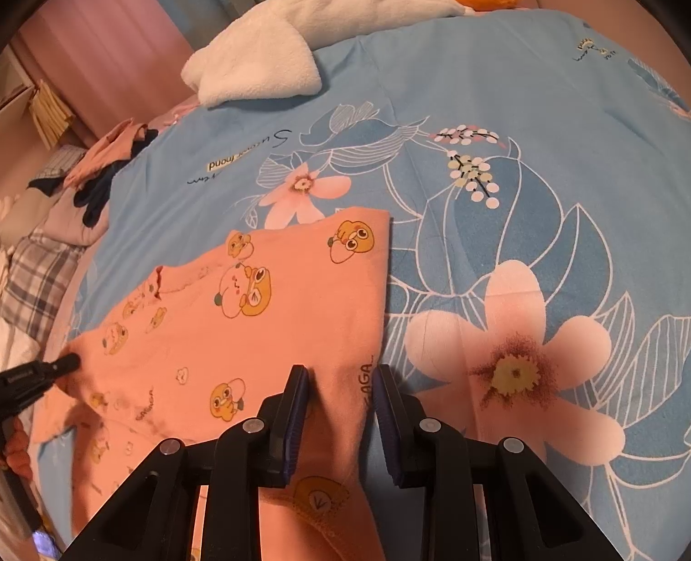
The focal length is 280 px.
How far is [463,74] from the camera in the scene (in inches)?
8.77

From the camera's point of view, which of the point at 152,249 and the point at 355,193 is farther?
the point at 152,249

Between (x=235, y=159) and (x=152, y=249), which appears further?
(x=235, y=159)

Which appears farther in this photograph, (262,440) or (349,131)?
(349,131)

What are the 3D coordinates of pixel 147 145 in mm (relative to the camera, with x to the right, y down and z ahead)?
(-543, -391, 574)

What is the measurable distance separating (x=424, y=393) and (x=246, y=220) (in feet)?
0.66

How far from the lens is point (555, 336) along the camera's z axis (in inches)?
3.60

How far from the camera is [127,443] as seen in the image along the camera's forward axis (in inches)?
5.65

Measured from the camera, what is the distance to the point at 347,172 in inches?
8.26

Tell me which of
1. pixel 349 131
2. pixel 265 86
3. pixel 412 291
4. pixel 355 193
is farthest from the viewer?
pixel 265 86

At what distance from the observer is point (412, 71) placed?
25.8cm

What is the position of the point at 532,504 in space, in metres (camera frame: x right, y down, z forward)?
(0.046, 0.052, 0.040)

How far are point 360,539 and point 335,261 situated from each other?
12.9 centimetres

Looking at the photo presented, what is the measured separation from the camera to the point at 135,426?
15.0 centimetres

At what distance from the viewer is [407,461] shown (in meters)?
0.06

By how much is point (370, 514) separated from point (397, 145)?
9.21 inches

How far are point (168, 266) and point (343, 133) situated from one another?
0.22 metres

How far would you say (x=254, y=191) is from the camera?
0.26 meters

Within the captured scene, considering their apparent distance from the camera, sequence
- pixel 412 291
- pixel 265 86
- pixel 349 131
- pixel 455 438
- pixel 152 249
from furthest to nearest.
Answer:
pixel 265 86 > pixel 152 249 > pixel 349 131 > pixel 412 291 > pixel 455 438

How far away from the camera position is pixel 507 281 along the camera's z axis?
0.369 ft

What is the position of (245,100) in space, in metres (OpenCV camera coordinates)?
(-0.160, -0.298, 0.372)

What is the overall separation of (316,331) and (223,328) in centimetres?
6.9

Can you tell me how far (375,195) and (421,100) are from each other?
136 millimetres
